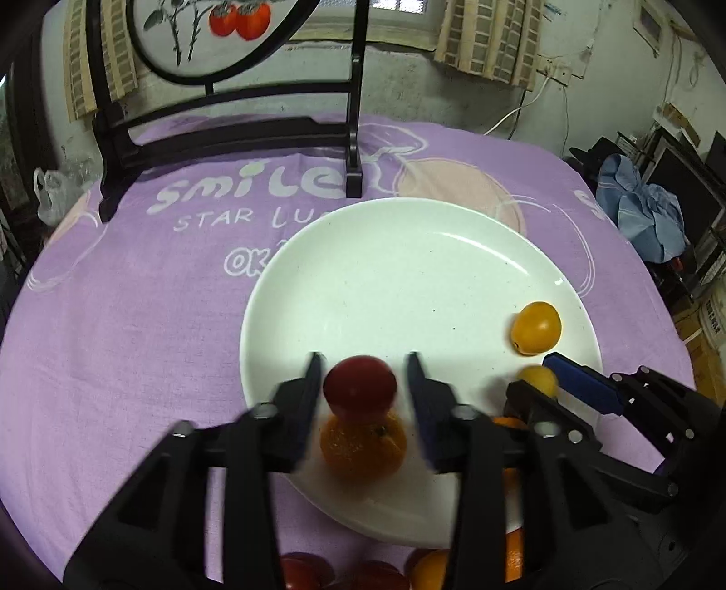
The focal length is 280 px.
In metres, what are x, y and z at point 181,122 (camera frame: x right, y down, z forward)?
(-0.336, -0.308, 0.369)

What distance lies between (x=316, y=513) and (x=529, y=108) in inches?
48.21

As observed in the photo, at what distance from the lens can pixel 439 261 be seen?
22.8cm

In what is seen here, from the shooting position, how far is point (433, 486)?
0.13 m

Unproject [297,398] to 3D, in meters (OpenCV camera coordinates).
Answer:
(-0.022, 0.037, 0.087)

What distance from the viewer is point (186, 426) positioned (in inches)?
2.61

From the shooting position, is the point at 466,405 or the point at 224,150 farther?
the point at 224,150

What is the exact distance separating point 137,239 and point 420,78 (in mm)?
918

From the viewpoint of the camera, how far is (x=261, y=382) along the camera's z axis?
0.445 feet

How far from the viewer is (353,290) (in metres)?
0.20

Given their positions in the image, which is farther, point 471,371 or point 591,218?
point 591,218

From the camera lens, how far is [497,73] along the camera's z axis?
55.4 cm

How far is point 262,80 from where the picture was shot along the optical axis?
67.6 cm

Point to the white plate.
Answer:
(454, 254)

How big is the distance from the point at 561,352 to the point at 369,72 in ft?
3.02

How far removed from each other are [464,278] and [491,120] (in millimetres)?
948

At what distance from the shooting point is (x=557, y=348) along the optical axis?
0.608 feet

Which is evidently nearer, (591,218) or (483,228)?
(483,228)
